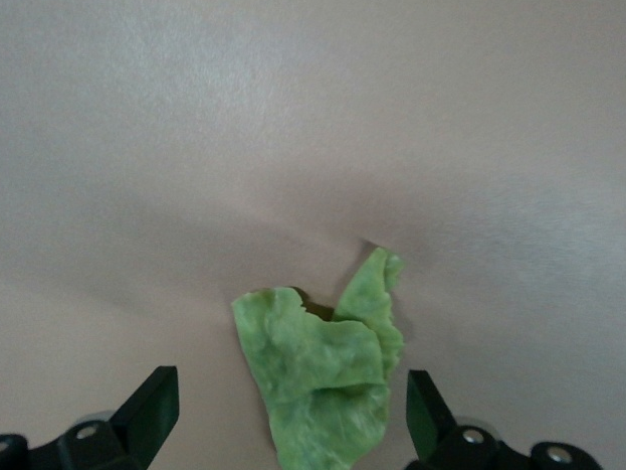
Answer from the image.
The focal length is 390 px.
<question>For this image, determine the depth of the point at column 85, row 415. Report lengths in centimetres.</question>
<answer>~22.0 centimetres.</answer>
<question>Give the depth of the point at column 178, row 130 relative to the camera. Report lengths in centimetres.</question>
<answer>~18.4 centimetres.</answer>
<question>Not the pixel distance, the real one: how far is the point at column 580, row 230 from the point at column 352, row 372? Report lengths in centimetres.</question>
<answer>~12.9 centimetres.</answer>
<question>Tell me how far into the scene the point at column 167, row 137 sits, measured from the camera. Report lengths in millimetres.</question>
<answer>~185 millimetres.</answer>
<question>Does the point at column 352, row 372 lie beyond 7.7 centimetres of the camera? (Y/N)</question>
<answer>Y.</answer>
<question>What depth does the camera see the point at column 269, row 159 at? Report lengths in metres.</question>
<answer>~0.184 metres.</answer>
